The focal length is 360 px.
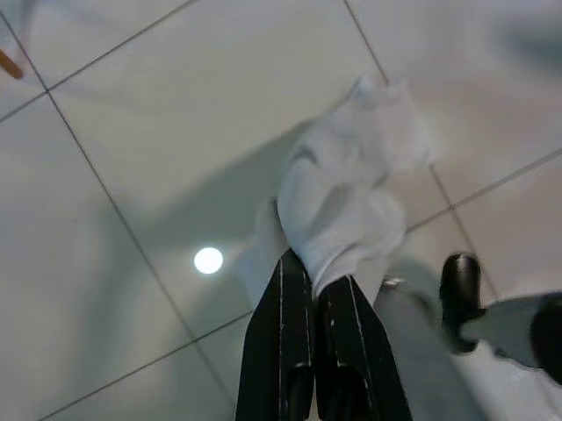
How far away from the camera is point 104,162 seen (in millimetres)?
722

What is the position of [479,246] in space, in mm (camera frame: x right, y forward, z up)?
(348, 646, -69)

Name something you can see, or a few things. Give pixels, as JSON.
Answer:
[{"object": "white cloth", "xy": [346, 202]}]

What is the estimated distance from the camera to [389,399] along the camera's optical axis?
64 millimetres

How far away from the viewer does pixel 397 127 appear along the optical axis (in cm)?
64.0

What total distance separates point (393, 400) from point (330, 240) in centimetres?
4.2

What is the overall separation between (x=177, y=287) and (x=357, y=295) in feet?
2.309

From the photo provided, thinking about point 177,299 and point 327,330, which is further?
point 177,299

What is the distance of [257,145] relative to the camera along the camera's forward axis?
689 mm

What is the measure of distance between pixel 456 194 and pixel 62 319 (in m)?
0.880

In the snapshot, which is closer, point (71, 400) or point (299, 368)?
point (299, 368)

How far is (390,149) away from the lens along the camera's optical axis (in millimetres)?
633

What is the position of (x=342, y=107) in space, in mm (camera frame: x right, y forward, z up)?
(103, 655, 184)

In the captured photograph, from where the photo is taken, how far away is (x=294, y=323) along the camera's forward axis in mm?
73

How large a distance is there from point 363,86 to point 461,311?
1.467 feet

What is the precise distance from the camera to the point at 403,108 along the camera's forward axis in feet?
2.138

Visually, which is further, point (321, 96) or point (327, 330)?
point (321, 96)

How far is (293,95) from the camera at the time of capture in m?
0.679
